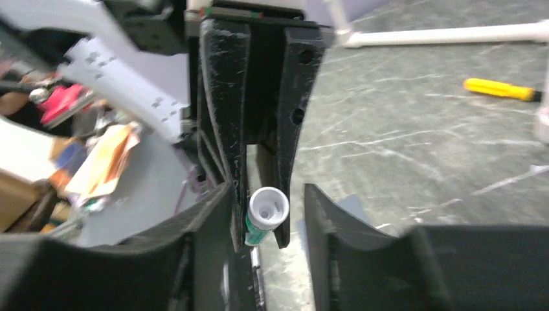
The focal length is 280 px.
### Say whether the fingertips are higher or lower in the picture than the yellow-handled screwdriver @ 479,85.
In the picture, the fingertips appear lower than the yellow-handled screwdriver @ 479,85.

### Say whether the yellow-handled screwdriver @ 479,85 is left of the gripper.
No

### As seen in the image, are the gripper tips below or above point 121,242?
The gripper tips appear above point 121,242 in the image.

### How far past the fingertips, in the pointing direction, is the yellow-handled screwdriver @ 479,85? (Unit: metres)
0.284 m in the pointing direction.

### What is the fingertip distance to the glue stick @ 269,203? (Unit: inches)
That's about 0.3 in.

